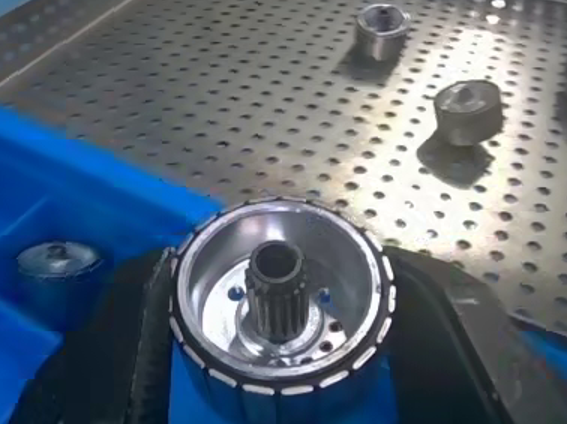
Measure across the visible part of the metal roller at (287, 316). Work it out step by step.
Physical span ≈ 3.4 cm
Edges: (171, 305), (389, 326)
Apparent span = sqrt((389 - 171)^2 + (326 - 305)^2) = 219 px
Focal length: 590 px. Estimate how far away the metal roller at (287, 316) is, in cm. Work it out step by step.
Distance = focal length * physical span / apparent span = 590 * 3.4 / 219 = 9.2 cm
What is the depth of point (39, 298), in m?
0.217
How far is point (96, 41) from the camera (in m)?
0.412
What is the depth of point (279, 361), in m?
0.091
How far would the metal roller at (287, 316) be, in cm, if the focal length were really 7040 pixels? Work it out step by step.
Distance = focal length * physical span / apparent span = 7040 * 3.4 / 219 = 109.3 cm
